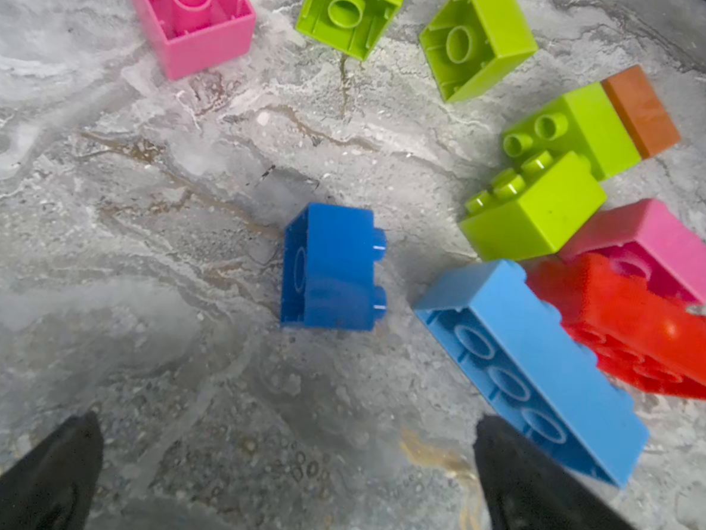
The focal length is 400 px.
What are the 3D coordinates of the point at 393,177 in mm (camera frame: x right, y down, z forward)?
(15, -33, 158)

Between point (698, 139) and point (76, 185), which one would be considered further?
point (698, 139)

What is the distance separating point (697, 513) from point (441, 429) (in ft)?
0.36

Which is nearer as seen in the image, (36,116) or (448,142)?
(36,116)

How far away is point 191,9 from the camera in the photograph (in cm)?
11.2

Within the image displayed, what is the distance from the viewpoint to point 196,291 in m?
0.12

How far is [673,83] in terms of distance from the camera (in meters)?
0.23

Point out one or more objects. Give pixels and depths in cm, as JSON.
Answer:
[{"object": "red brick", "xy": [640, 334], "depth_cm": 14.6}, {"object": "long light blue brick", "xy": [529, 366], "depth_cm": 12.8}]

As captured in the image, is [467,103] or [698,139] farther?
[698,139]

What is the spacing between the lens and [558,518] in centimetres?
8.3

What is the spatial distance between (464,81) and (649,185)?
10.6 cm

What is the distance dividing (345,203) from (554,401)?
84mm

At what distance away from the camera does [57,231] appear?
110 millimetres

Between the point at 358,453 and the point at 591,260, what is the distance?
0.313 ft

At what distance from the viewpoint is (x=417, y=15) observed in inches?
6.92

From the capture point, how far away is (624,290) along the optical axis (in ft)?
0.48

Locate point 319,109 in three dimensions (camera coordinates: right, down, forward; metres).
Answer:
(-0.013, -0.057, 0.150)

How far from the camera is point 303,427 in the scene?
133mm
